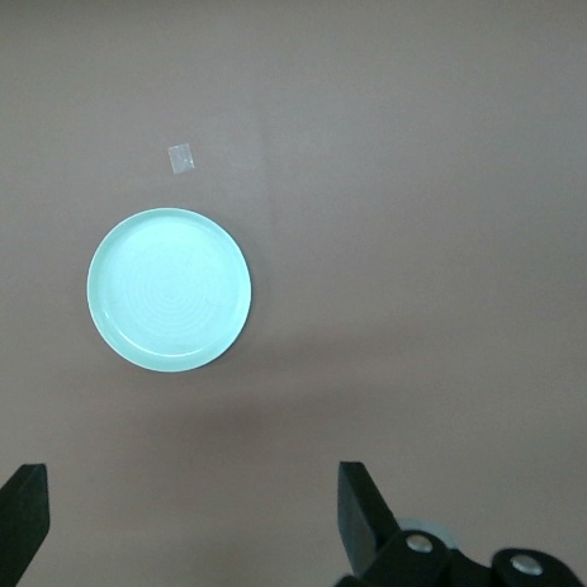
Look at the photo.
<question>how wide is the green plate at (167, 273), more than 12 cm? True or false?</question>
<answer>True</answer>
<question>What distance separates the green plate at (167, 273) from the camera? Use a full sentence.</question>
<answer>Looking through the camera, the green plate at (167, 273) is about 558 mm away.</answer>
